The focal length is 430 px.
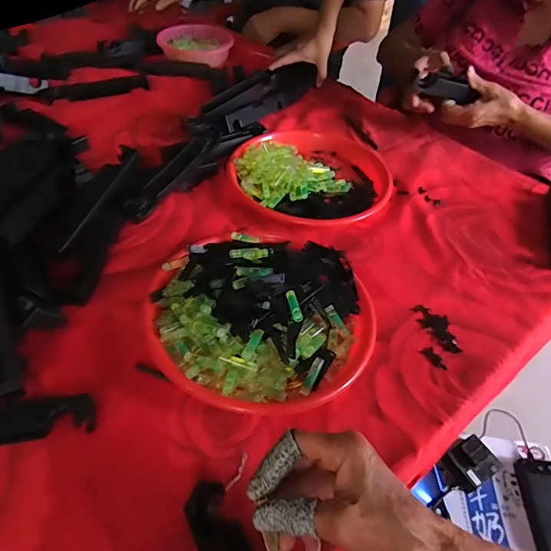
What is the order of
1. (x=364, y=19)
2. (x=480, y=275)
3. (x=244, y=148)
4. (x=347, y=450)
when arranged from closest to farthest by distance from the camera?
(x=347, y=450)
(x=480, y=275)
(x=244, y=148)
(x=364, y=19)

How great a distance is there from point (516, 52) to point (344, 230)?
0.53 meters

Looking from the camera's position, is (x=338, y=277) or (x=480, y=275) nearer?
(x=338, y=277)

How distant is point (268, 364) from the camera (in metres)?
0.44

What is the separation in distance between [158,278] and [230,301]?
0.10m

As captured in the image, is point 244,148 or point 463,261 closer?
point 463,261

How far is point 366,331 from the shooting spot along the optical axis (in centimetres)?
48.4

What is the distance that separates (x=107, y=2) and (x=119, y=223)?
3.267 ft

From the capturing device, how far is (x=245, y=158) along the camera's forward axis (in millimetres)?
693

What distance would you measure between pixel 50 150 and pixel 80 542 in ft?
1.65

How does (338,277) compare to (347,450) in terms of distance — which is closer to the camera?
(347,450)

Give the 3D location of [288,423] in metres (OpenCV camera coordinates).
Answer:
(0.013, 0.144, 0.421)

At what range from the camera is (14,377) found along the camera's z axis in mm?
406

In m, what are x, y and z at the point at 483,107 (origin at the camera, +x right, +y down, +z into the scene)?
(0.361, -0.292, 0.748)

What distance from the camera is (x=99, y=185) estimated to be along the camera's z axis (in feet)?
2.01

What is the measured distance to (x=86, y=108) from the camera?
0.85 meters

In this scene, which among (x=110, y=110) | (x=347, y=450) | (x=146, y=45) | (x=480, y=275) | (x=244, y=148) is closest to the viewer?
(x=347, y=450)

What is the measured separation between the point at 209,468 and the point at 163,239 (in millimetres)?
327

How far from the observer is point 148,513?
364 mm

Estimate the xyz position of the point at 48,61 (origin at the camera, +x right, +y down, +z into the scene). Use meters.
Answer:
(-0.494, -0.467, 0.940)

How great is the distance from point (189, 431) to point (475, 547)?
25.2 centimetres

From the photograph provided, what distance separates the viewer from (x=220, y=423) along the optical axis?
0.42m

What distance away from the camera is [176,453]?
39.9 centimetres
